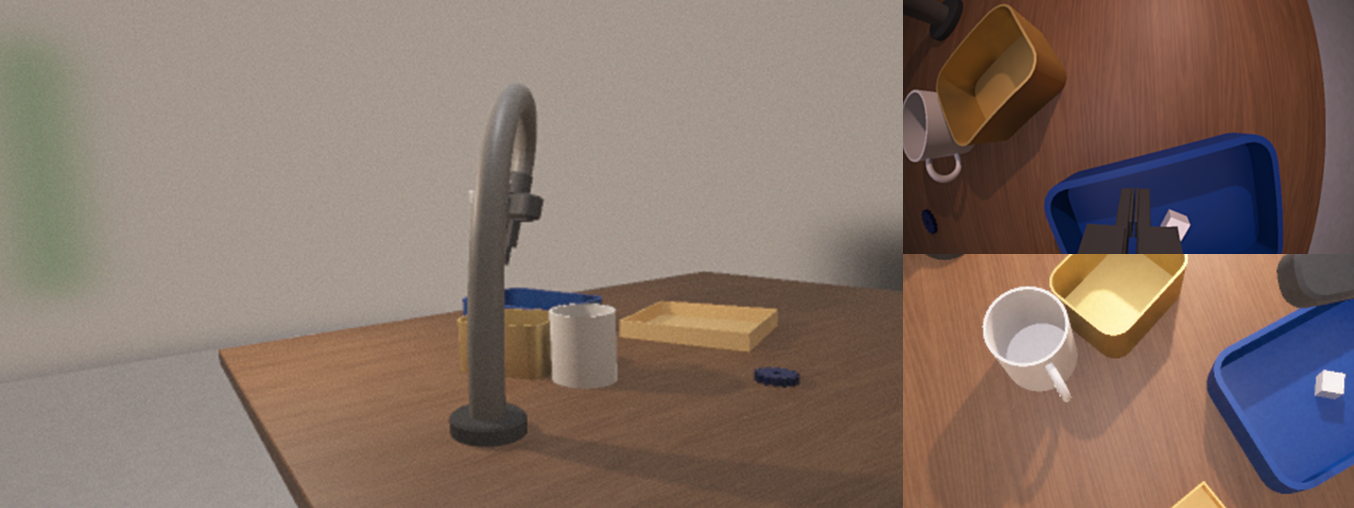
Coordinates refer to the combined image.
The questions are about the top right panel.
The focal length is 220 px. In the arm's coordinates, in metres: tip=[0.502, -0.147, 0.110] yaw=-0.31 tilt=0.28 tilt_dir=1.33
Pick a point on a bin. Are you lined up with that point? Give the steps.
Bin: at (1194, 189)
Where the gripper would land: (1140, 169)
Offset right in the picture ≈ 0.064 m
Offset up in the picture ≈ -0.035 m
Picture right, in the arm's axes = (cos(yaw), sin(yaw)) = (cos(-0.31), sin(-0.31)) = (0.952, -0.305)
Picture up, in the arm's axes = (-sin(yaw), cos(yaw)) = (0.305, 0.952)
Move = offset right × picture right + offset up × picture up = 0.064 × (0.952, -0.305) + (-0.035) × (0.305, 0.952) = (0.050, -0.053) m
New position = tip + move = (0.502, -0.147) + (0.050, -0.053) = (0.552, -0.200) m
Length of the move = √(0.050² + (-0.053)²) = 0.073 m
Lined up (within 0.02 m)? 0.073 ≥ 0.02, so no
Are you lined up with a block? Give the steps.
Block: at (1176, 221)
Where the gripper would land: (1140, 169)
Offset right in the picture ≈ 0.040 m
Offset up in the picture ≈ -0.066 m
Picture right, in the arm's axes = (cos(yaw), sin(yaw)) = (cos(-0.31), sin(-0.31)) = (0.952, -0.305)
Picture up, in the arm's axes = (-sin(yaw), cos(yaw)) = (0.305, 0.952)
Move = offset right × picture right + offset up × picture up = 0.040 × (0.952, -0.305) + (-0.066) × (0.305, 0.952) = (0.018, -0.075) m
New position = tip + move = (0.502, -0.147) + (0.018, -0.075) = (0.520, -0.222) m
Length of the move = √(0.018² + (-0.075)²) = 0.077 m
Lined up (within 0.02 m)? 0.077 ≥ 0.02, so no
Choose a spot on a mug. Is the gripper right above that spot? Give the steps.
Mug: at (935, 134)
Where the gripper would land: (1140, 169)
Offset right in the picture ≈ -0.249 m
Offset up in the picture ≈ 0.032 m
Picture right, in the arm's axes = (cos(yaw), sin(yaw)) = (cos(-0.31), sin(-0.31)) = (0.952, -0.305)
Picture up, in the arm's axes = (-sin(yaw), cos(yaw)) = (0.305, 0.952)
Move = offset right × picture right + offset up × picture up = -0.249 × (0.952, -0.305) + 0.032 × (0.305, 0.952) = (-0.227, 0.106) m
New position = tip + move = (0.502, -0.147) + (-0.227, 0.106) = (0.275, -0.041) m
Length of the move = √((-0.227)² + 0.106²) = 0.251 m
Lined up (within 0.02 m)? 0.251 ≥ 0.02, so no
